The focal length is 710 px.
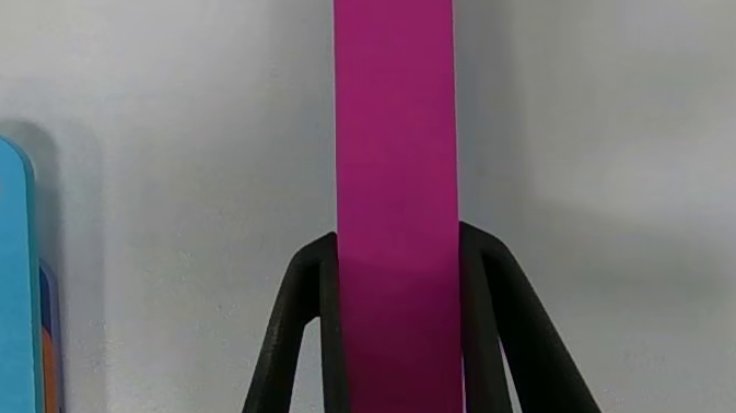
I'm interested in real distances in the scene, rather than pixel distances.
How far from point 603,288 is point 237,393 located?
0.234 ft

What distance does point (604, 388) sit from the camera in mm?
130

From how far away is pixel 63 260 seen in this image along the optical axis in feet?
0.45

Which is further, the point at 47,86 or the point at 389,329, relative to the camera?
the point at 47,86

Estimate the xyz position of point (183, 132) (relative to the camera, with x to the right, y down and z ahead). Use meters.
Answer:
(-0.035, -0.014, 0.137)

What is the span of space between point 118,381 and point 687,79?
120 millimetres

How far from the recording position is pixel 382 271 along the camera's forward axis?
0.12m

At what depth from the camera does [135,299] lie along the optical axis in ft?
0.45

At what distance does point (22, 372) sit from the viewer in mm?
125

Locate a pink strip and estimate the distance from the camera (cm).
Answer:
(395, 157), 12.0 cm

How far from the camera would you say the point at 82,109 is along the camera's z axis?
0.14 metres

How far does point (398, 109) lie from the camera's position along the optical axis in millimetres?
120

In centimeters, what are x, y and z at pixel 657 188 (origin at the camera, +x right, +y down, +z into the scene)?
(5.2, -0.3, 13.2)

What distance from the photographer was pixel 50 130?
138 millimetres

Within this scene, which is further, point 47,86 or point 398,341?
point 47,86

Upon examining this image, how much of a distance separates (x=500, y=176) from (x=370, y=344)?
4.1 centimetres

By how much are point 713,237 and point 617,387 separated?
3.2cm
